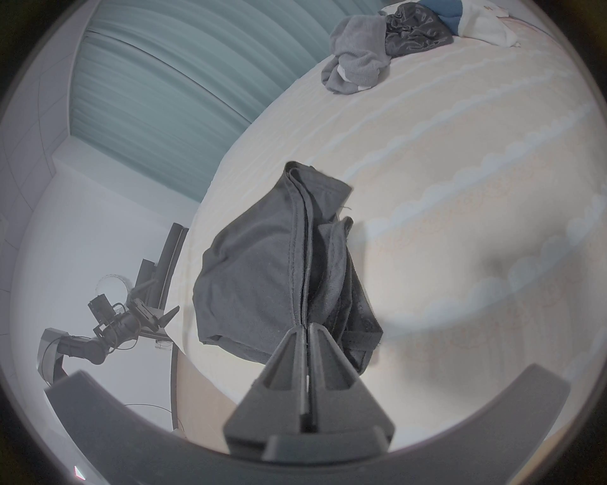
From the camera's viewpoint, the closer of point column 230, row 247 and point column 295, row 207 is point column 295, row 207.
The range from the camera to point column 225, row 386 is 18 centimetres.
The straight-line distance between point column 284, row 108 and point column 394, row 121 is 58 centimetres.
Of point column 284, row 108 and point column 254, row 219, the more distant from the viewpoint is point column 284, row 108.
The camera is separated from point column 250, row 284 by 18 centimetres.
